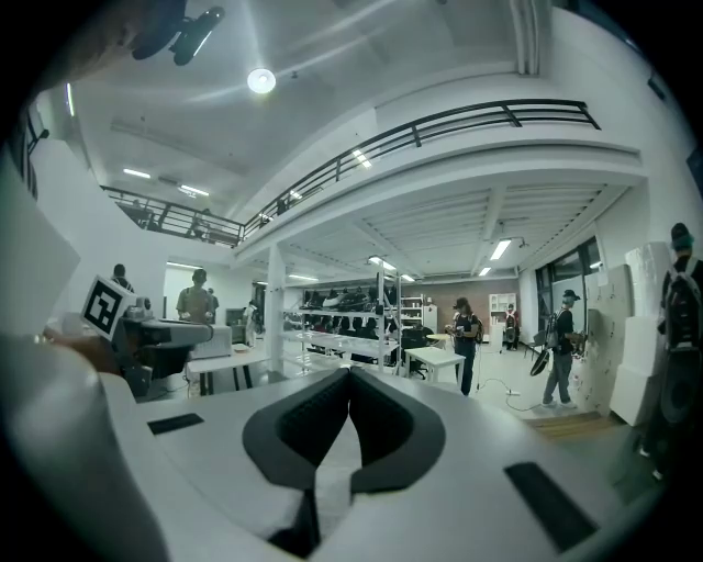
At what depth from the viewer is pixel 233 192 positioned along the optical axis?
4.650 m

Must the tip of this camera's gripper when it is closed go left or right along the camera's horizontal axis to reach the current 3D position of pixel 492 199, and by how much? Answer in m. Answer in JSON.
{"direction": "right", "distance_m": 1.793}

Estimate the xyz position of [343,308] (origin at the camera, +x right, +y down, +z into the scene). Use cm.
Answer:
(-10.7, 27.6, 201.3)

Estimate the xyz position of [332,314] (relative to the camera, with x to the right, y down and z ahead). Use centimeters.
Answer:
(-24.6, 34.9, 203.8)

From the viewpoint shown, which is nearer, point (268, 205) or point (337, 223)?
point (337, 223)

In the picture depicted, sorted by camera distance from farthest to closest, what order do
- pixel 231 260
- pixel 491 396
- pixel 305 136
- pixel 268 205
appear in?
1. pixel 231 260
2. pixel 268 205
3. pixel 305 136
4. pixel 491 396

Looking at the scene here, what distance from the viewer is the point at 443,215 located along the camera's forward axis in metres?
2.289

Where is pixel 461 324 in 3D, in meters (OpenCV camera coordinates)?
(1.684, 0.580, 2.240)

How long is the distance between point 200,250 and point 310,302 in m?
3.819

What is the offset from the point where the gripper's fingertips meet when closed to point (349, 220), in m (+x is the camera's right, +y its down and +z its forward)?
(-0.022, -0.936, 2.000)

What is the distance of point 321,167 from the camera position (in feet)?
8.349

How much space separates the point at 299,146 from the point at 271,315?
3.928 meters

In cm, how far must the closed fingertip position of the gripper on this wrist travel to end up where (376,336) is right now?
260.0

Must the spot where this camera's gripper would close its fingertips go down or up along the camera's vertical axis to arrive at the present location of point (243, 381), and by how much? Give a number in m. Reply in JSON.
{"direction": "down", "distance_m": 1.475}

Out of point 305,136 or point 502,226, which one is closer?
point 502,226

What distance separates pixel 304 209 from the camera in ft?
7.547

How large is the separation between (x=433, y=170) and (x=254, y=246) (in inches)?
147.04

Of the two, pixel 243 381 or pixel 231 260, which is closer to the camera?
pixel 243 381

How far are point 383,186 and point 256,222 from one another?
157.71 inches

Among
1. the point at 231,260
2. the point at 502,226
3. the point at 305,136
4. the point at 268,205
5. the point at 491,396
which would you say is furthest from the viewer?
the point at 231,260

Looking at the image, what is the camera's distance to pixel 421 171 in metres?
1.420

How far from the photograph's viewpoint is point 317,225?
2.263m

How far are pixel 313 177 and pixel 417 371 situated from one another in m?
4.621

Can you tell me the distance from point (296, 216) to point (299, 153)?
7.985 feet

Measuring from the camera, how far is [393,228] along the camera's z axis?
2.877 meters

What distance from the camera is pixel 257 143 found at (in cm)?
296.9

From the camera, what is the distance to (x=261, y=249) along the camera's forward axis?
3213 mm
